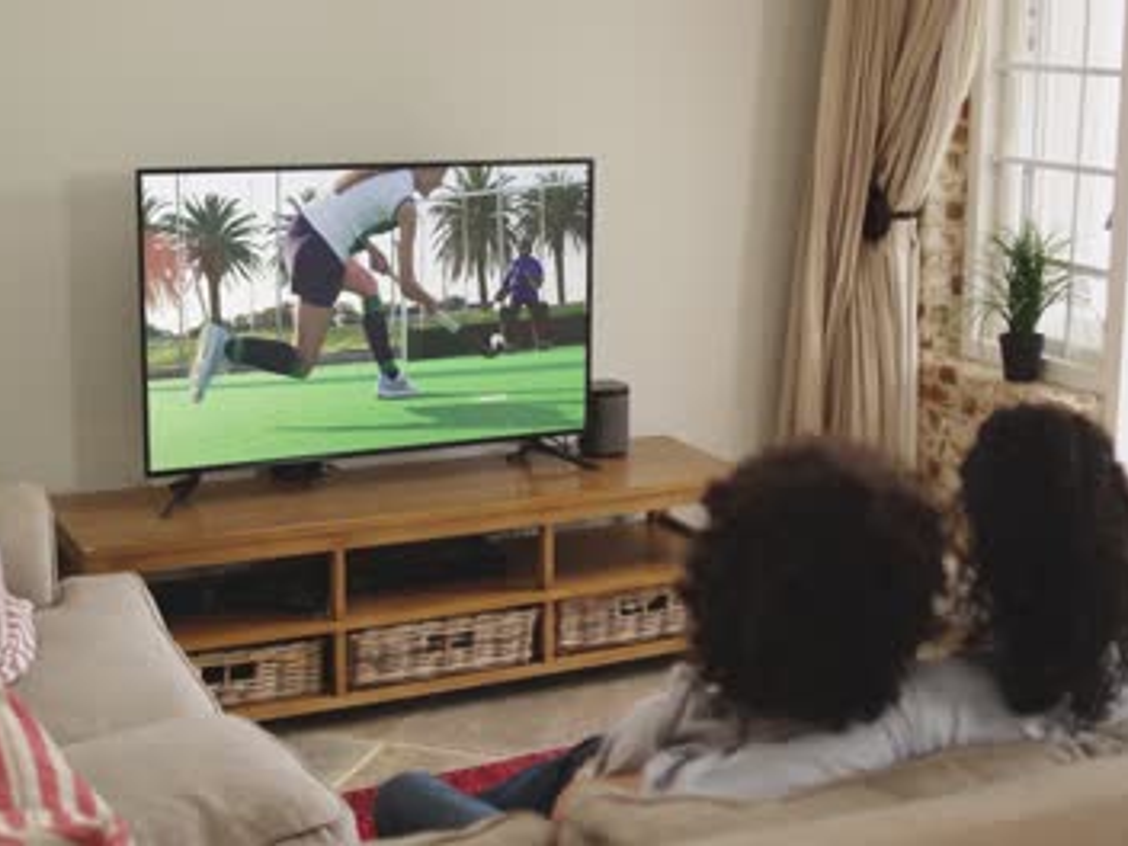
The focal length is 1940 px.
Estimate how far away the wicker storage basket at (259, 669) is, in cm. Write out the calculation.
Edge pixels: (201, 677), (325, 660)
Physical span ≈ 28.0 cm
Span in the image = √((325 − 201)² + (677 − 660)²) = 125 px
Depth = focal length × physical span / span in the image = 1940 × 28.0 / 125 = 434.6 cm
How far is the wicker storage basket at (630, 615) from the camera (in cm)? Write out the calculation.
Edge pixels: (557, 628), (685, 609)
Physical span ≈ 31.5 cm
Span in the image = √((685 − 557)² + (628 − 609)²) = 129 px
Depth = focal length × physical span / span in the image = 1940 × 31.5 / 129 = 473.7 cm
